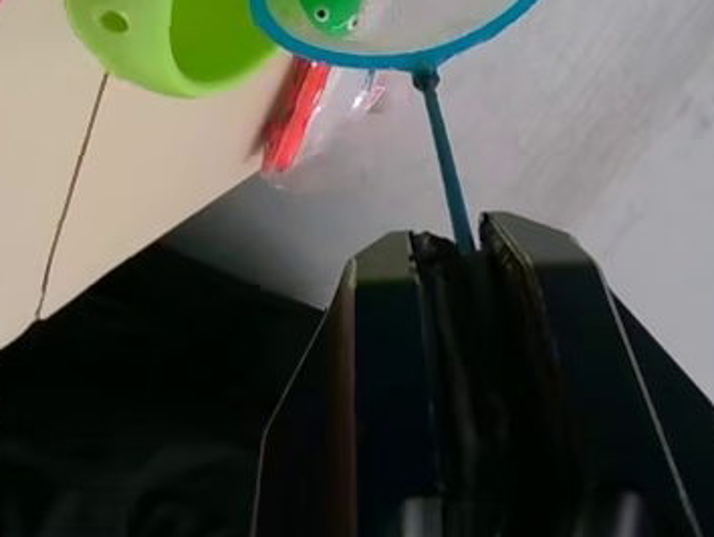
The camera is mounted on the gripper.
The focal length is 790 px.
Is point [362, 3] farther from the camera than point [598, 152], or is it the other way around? point [598, 152]
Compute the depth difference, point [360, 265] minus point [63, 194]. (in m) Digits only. -0.291
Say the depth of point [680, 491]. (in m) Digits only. 0.059
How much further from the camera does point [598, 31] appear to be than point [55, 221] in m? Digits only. 0.303
